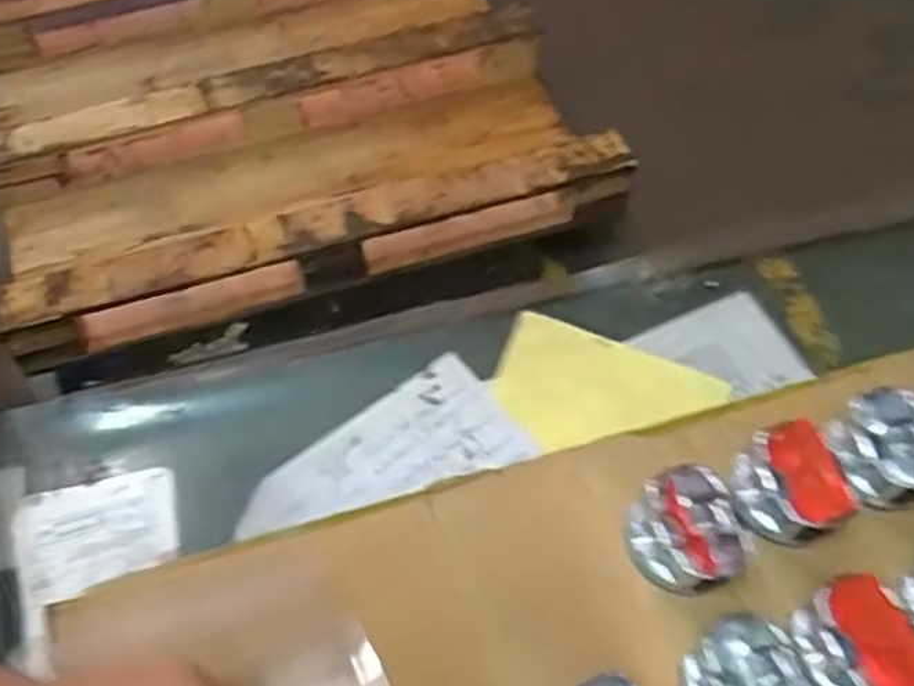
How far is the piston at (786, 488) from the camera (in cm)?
52.8
